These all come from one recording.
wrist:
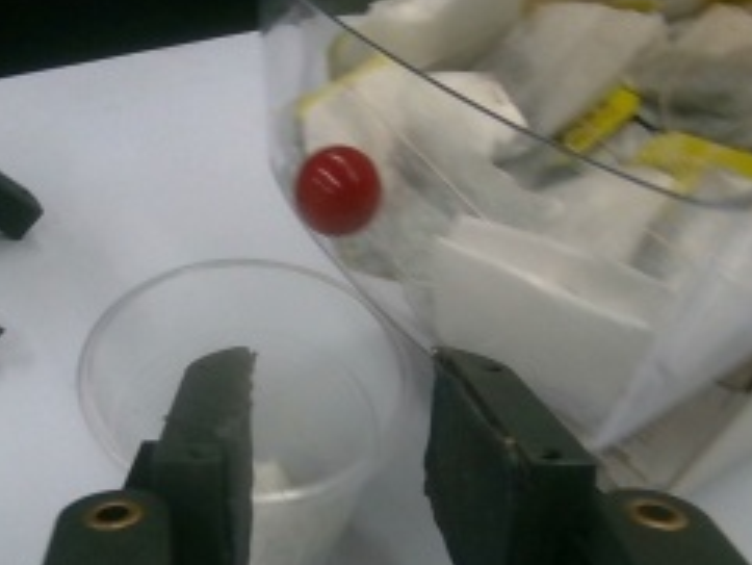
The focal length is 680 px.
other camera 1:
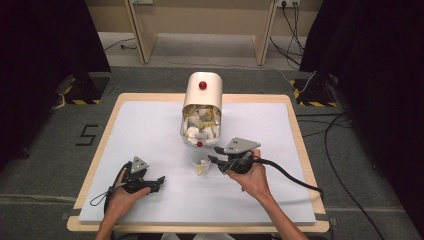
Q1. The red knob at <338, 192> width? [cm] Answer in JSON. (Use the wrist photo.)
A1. {"value_cm": 1.6}

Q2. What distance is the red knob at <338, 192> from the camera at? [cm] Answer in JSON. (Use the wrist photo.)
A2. {"value_cm": 12.6}

